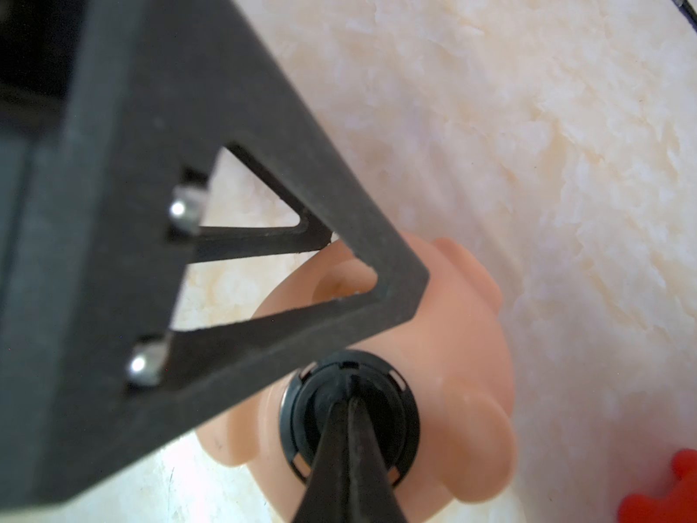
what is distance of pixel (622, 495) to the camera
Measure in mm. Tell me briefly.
182 mm.
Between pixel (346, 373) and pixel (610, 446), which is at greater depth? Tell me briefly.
That's pixel (610, 446).
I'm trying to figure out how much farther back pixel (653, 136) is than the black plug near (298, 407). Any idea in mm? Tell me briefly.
138 mm behind.
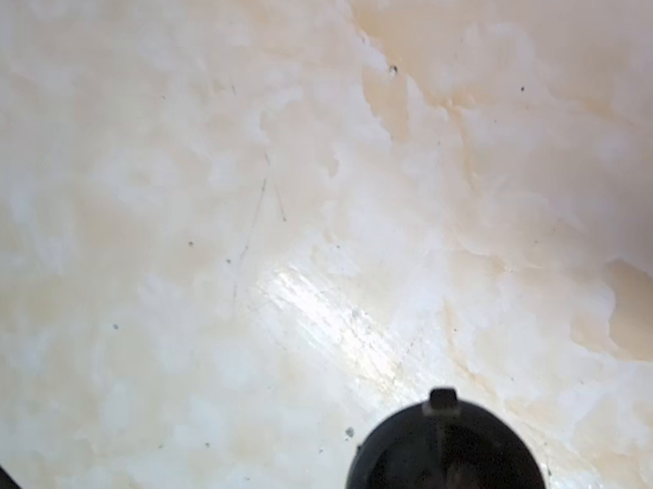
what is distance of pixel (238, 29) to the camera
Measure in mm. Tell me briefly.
210 mm.
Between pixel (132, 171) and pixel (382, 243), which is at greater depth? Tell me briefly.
That's pixel (132, 171).
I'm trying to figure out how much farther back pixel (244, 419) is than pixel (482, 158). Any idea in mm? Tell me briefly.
49 mm behind.
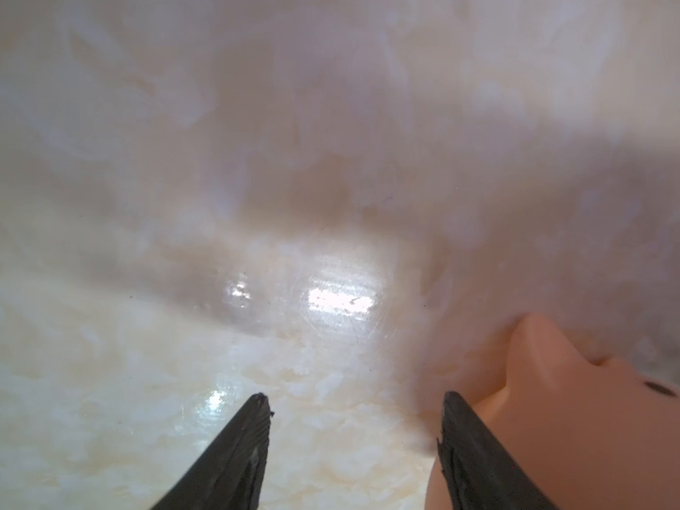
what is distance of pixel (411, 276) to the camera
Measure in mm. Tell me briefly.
105 mm.
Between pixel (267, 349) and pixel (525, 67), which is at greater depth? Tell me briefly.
That's pixel (267, 349).
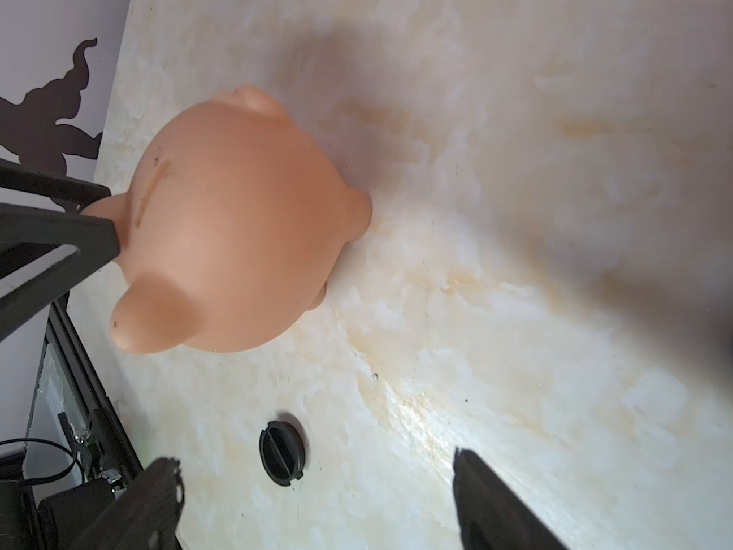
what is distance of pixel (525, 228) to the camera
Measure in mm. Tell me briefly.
166 mm.
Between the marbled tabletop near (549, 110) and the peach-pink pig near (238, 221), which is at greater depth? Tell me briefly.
That's the marbled tabletop.
